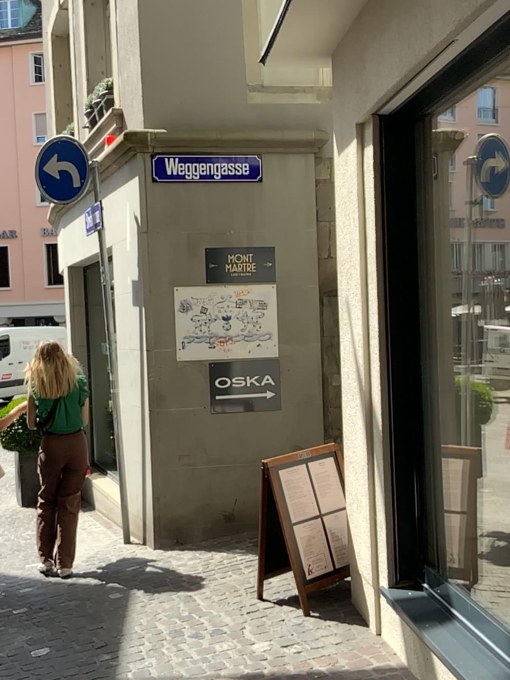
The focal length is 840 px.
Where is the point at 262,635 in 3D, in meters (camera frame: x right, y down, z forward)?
(0.04, 1.48, 4.17)

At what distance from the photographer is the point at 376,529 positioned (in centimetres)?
407

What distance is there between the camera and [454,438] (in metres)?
3.94

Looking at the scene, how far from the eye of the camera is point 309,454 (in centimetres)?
484

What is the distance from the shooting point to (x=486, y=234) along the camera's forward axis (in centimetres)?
391

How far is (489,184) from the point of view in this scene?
3.90 m

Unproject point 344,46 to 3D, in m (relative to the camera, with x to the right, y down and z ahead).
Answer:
(0.48, -1.55, 4.46)

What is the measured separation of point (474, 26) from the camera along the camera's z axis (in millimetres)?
2731

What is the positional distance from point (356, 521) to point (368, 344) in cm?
91

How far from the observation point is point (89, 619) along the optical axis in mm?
4633

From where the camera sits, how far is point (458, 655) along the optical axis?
125 inches

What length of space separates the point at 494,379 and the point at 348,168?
127 cm

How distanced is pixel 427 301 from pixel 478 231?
40 cm

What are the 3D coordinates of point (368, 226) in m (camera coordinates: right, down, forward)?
(0.54, -0.54, 4.02)

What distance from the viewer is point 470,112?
3.91 metres
